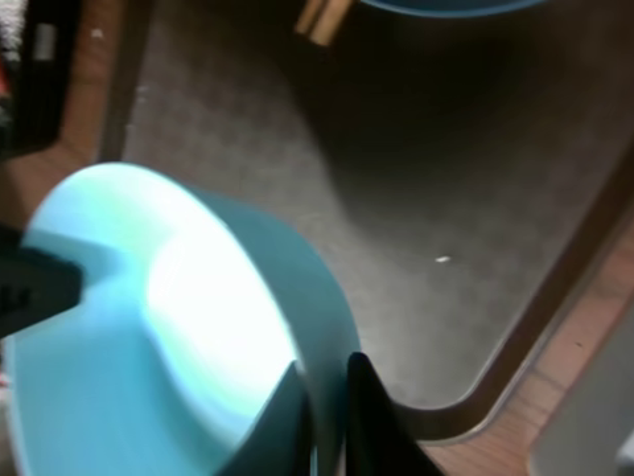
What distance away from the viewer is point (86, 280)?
14.3 centimetres

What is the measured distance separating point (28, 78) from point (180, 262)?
218 millimetres

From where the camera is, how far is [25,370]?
139 millimetres

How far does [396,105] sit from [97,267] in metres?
0.17

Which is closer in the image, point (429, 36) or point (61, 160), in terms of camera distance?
point (429, 36)

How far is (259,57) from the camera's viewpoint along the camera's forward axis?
0.808 feet

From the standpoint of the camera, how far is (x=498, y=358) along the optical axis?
0.24 meters

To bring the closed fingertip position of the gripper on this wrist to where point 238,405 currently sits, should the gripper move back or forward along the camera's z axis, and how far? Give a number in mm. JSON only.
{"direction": "forward", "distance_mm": 48}

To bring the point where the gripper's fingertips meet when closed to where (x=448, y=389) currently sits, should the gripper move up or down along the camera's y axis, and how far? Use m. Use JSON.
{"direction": "down", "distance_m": 0.056}

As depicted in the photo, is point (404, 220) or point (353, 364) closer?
point (353, 364)

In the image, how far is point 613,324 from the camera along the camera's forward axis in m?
0.22

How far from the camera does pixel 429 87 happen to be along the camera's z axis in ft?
0.72

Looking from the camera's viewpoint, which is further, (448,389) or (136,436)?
(448,389)

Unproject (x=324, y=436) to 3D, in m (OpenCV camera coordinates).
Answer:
(0.001, 0.037, 0.079)

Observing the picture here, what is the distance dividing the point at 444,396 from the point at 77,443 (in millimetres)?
196

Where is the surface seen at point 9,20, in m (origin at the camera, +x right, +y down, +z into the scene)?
(-0.220, -0.156, 0.302)

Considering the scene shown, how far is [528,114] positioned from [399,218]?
8.2 centimetres

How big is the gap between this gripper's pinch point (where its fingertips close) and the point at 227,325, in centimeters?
5.4

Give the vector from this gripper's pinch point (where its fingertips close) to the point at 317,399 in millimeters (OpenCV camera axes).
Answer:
(1, -5, -16)

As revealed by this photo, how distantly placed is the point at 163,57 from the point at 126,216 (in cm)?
17.8

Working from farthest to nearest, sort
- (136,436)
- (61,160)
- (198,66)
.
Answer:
(61,160) > (198,66) > (136,436)

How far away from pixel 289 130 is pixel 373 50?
63mm

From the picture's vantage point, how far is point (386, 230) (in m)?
0.24

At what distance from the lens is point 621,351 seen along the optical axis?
206 millimetres

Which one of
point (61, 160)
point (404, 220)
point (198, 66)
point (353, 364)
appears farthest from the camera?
point (61, 160)

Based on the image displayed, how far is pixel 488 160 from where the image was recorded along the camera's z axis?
0.716 ft

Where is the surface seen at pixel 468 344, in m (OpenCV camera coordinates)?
(0.086, 0.061, 0.244)
